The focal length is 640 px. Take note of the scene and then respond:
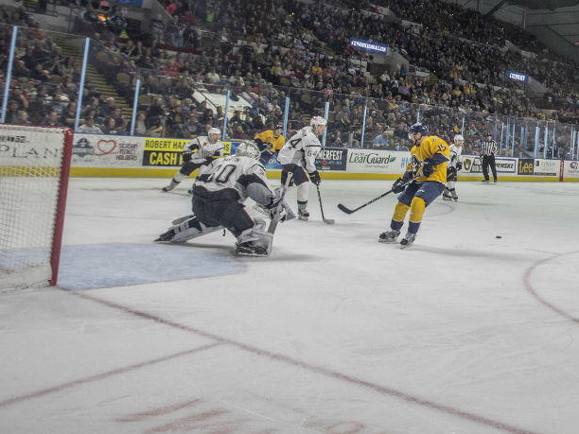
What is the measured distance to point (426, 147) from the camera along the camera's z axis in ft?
22.2

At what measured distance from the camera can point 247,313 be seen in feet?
12.3

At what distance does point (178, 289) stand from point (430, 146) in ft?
11.8

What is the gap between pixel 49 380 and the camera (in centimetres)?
256

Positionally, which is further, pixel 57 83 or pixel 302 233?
pixel 57 83

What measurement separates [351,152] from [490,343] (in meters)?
14.4

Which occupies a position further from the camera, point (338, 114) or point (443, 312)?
point (338, 114)

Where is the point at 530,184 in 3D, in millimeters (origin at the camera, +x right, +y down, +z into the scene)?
(7711, -1030, 20453)

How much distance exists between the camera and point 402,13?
106ft

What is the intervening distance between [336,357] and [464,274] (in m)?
2.61

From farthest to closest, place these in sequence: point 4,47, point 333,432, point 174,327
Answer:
point 4,47, point 174,327, point 333,432

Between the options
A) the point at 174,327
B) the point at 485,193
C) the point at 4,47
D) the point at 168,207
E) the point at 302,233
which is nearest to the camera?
the point at 174,327

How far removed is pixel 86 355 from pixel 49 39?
10695 mm

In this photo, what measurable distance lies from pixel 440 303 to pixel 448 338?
2.67ft

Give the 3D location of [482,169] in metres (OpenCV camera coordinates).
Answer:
(6.35, -1.56, 21.08)

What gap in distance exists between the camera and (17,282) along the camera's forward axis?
396 cm

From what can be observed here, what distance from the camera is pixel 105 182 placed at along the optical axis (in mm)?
12217

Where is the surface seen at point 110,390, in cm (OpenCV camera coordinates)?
(-69, 67, 249)

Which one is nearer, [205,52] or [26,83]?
[26,83]

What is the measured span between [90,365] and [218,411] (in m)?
0.72

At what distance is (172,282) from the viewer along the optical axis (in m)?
4.40

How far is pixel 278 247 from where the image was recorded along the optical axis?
6202 millimetres

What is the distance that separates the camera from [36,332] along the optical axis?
10.4 ft
